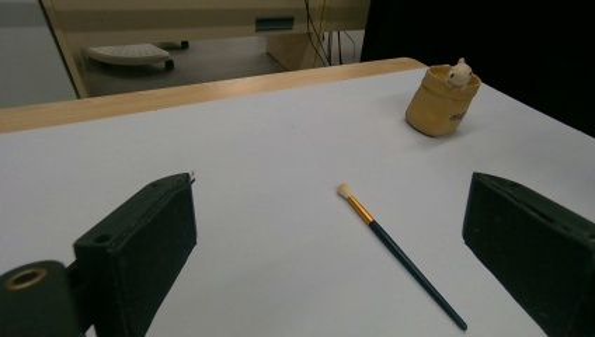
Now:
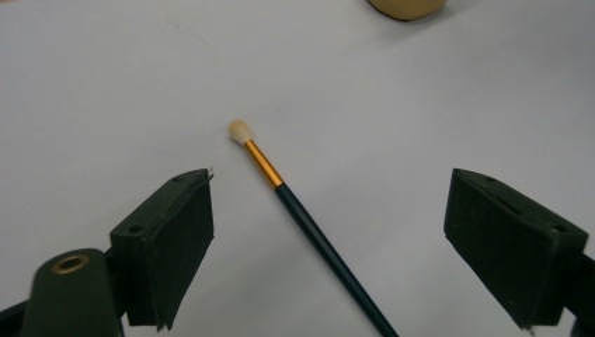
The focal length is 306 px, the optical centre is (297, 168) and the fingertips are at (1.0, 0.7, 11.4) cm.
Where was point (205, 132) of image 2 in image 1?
[318, 189]
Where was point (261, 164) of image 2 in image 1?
[360, 209]
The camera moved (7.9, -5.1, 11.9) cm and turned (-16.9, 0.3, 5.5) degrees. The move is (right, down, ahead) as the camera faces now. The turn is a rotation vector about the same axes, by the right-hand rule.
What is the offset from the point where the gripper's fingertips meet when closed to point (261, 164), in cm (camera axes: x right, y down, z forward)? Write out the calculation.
In image 1: (360, 209)
Lens distortion: small
Corrected for the turn = (360, 209) rotated by (16.9, -0.3, -5.5) degrees = (358, 112)
Parallax in x = 358 - 261 = 97 px
Pixels from centre = 358 - 297 = 61 px
Depth = (focal length * move right - pixels from centre * move ahead) / parallax = (306 * 7.9 - 61 * 11.9) / 97 = (2417.4 - 725.9) / 97 = 1691.5 / 97 = 17.4 cm
Right of the camera = (x - centre x) * depth / focal length = (261 - 297) * 17.4 / 306 = -2.0 cm
Down from the camera = (y - centre y) * depth / focal length = (164 - 168) * 17.4 / 306 = -0.2 cm
From the fingertips = (right, down, depth) - fingertips = (-2.0, -0.2, 17.4) - (1.0, 0.7, 11.4) = (-3.0, -0.9, 6.0) cm
Would the fingertips close on that exact spot? no
